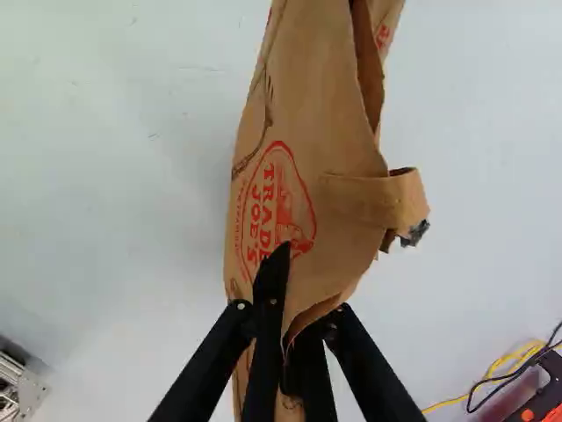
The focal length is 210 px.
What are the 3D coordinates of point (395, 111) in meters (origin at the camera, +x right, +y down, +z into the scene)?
(0.230, -0.232, 0.448)

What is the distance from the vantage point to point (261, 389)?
84 millimetres

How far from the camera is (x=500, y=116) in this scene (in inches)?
19.94

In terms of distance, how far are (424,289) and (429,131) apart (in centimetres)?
44.8

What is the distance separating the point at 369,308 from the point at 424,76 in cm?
58.6

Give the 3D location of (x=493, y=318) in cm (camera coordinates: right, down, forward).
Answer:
(75.5, 36.5, 75.0)

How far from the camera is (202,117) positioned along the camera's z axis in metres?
0.380

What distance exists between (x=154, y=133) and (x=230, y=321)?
0.391 metres

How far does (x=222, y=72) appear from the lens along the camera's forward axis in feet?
1.200

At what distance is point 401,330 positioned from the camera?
2.163ft

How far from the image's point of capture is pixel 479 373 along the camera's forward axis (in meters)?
0.842

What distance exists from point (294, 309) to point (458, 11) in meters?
0.662

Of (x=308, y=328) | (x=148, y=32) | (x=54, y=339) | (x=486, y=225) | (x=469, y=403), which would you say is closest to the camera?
(x=308, y=328)

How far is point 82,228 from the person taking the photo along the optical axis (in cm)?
39.2

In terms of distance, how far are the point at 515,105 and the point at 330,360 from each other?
2.774 feet

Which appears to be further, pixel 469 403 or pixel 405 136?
pixel 469 403

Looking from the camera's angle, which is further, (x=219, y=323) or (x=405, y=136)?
(x=405, y=136)

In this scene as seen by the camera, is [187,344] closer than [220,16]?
No

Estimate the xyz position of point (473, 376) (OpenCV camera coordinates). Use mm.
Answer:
(768, 653, 840)

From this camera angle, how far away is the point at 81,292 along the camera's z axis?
424 millimetres

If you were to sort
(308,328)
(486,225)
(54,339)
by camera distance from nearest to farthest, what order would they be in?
(308,328)
(54,339)
(486,225)

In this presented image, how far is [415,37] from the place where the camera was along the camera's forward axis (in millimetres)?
412

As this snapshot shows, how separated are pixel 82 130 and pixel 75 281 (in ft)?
0.975
